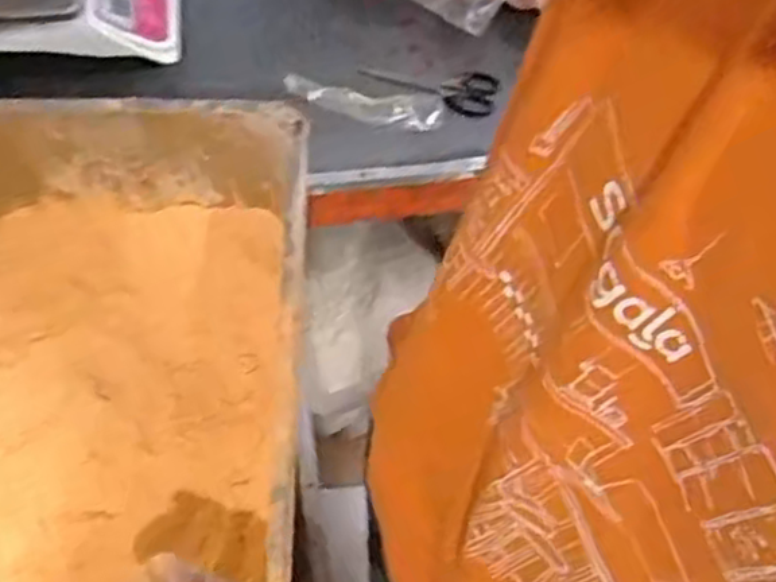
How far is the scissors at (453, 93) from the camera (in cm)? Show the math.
Edges: (361, 75), (497, 79)
Physical size across the view ≈ 14.6 cm
Size in pixels = √((497 − 361)² + (79 − 75)²) = 136 px
Focal length ≈ 900 px
Depth = focal length × physical size / size in pixels = 900 × 14.6 / 136 = 96.6 cm
